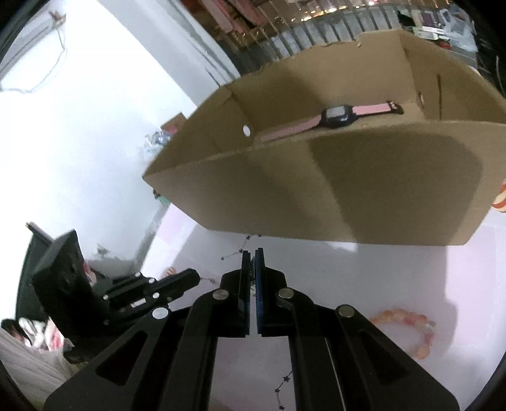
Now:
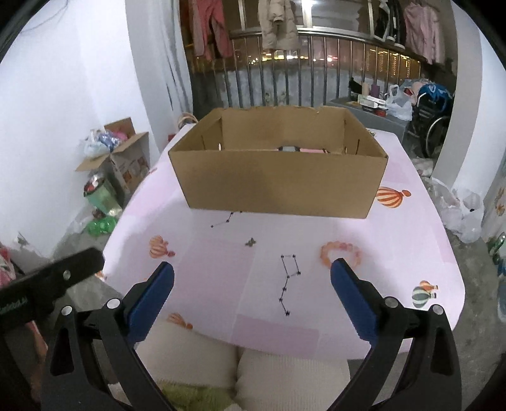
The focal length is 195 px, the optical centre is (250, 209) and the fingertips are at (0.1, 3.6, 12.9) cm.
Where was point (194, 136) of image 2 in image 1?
[193, 132]
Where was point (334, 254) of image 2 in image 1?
[391, 334]
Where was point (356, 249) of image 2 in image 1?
[429, 328]
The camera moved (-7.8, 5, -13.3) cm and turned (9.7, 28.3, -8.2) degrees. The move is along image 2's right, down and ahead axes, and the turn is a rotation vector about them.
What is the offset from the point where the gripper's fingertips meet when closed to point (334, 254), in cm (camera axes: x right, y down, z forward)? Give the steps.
In image 1: (391, 334)
Lens distortion: too large to triangulate
Estimated depth ≈ 23.3 cm
Right of the camera ≈ 10.9 cm
Down from the camera ≈ 5.8 cm
Offset = (right, down, depth) - fingertips = (10.9, 5.8, 23.3) - (0.1, 3.6, 12.9) = (10.8, 2.2, 10.4) cm
Between the fingers? no
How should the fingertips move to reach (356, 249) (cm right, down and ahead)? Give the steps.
In image 1: (429, 328)
Lens distortion: too large to triangulate
Estimated depth ≈ 23.3 cm
Right of the camera ≈ 14.3 cm
Down from the camera ≈ 5.4 cm
Offset = (right, down, depth) - fingertips = (14.3, 5.4, 23.3) - (0.1, 3.6, 12.9) = (14.2, 1.8, 10.4) cm
Between the fingers? no
